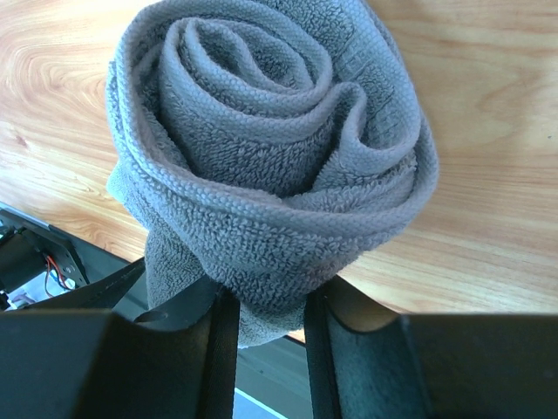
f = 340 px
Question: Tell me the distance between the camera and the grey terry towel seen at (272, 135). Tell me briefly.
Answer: Maybe 0.092 metres.

